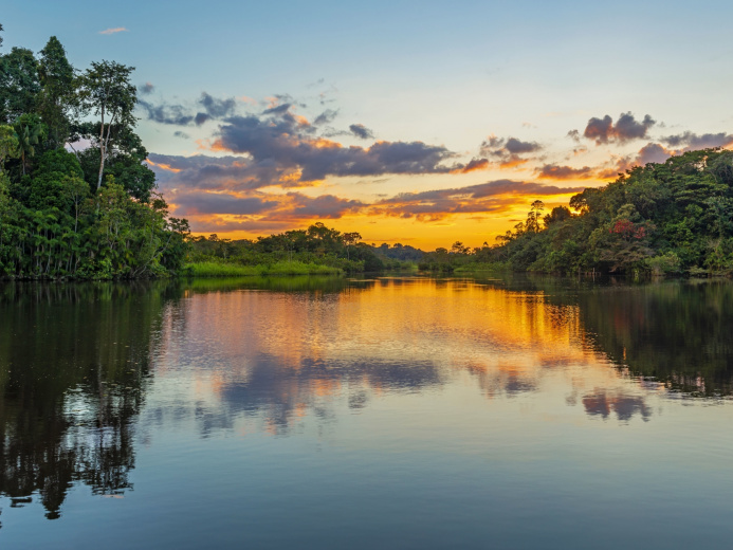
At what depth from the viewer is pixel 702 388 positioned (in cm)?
1096

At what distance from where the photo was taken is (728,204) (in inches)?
2517

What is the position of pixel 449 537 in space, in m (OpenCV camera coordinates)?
(0.72, 2.30, 5.16)

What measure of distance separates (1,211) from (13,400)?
38.2 m

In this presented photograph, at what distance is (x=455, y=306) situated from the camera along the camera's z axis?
29539mm

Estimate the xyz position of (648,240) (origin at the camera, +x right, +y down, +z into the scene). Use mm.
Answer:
(32729, -3979, 68641)

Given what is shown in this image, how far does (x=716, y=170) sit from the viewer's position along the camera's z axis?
6804 centimetres

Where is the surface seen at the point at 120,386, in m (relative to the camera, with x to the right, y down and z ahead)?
(-4.46, 2.02, 10.60)

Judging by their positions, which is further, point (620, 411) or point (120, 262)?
point (120, 262)

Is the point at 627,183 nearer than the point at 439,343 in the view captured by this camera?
No

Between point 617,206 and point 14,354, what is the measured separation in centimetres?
7137

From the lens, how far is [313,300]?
32.8 m

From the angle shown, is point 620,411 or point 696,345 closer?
point 620,411

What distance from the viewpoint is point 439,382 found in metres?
11.4

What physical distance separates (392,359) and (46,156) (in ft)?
145

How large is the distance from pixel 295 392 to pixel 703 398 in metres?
7.06

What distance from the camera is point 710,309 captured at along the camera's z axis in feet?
86.1

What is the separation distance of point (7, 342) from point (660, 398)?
15.3 metres

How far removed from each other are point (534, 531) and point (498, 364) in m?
8.32

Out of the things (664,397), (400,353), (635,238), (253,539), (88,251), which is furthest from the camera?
(635,238)

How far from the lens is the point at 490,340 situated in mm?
17388

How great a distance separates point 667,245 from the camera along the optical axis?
6873 cm

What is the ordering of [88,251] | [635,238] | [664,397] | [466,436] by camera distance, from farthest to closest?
1. [635,238]
2. [88,251]
3. [664,397]
4. [466,436]
